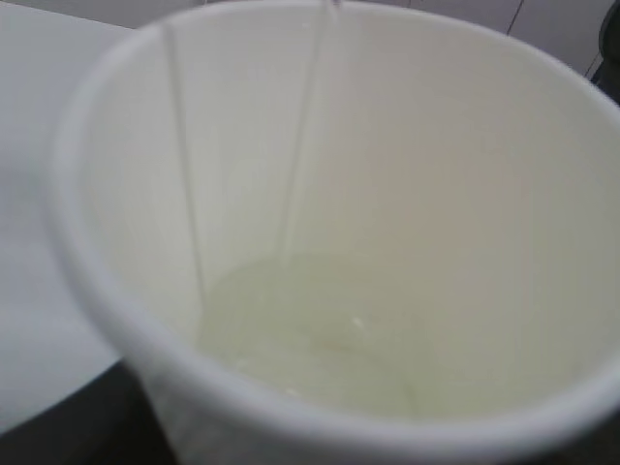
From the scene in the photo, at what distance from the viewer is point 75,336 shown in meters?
0.218

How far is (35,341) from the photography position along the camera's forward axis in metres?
0.212

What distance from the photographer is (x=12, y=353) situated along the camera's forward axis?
0.206 meters

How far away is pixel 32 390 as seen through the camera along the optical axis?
0.196 meters

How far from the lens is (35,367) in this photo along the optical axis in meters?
0.203

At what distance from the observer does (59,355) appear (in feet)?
0.688

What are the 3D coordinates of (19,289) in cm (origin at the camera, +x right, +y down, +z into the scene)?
(-13.9, 3.5, 23.1)

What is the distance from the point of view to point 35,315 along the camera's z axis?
222 mm

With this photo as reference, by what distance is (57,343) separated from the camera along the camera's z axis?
214mm

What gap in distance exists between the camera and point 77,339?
0.713ft
